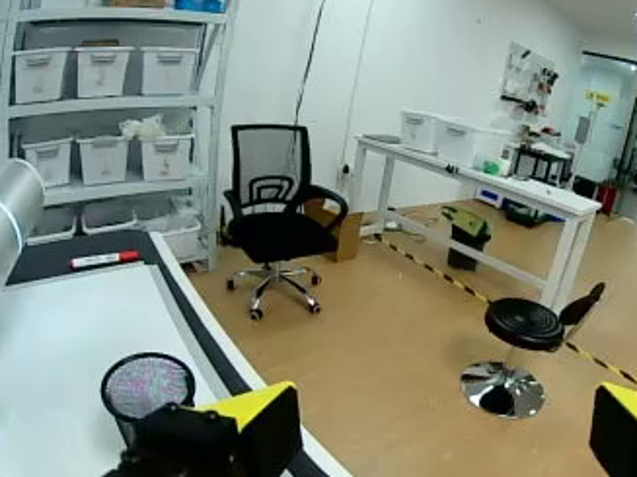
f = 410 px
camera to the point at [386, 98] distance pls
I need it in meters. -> 3.284m
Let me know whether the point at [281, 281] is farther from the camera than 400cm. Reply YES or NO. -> NO
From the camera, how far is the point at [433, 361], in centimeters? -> 176.5cm
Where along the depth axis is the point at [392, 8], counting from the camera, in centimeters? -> 296.9cm
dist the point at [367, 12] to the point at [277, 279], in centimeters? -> 213.1cm
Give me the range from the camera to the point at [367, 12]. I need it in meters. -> 2.876m
